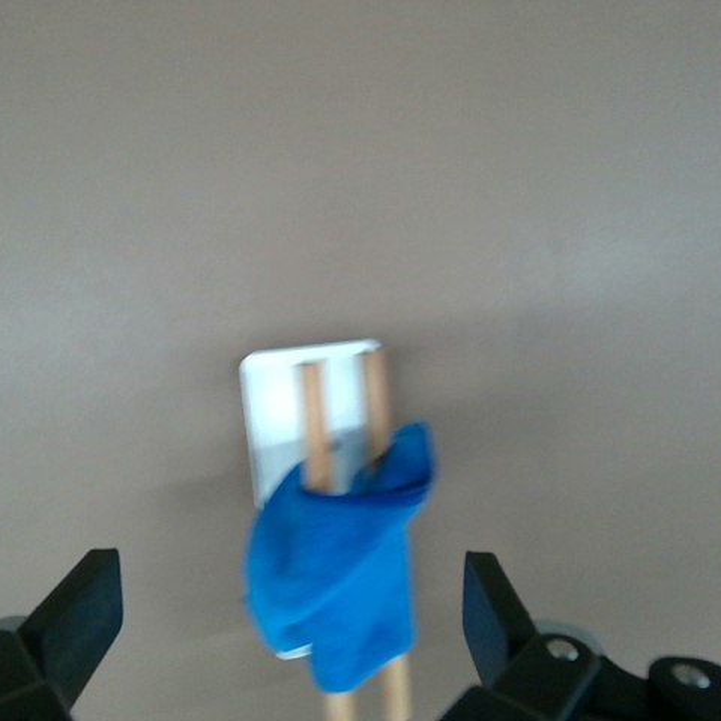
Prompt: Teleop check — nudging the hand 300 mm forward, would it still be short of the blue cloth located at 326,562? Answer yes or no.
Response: no

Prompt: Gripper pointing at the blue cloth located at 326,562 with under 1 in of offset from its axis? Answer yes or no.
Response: no

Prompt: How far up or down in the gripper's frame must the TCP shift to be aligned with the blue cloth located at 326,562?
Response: 57 mm down

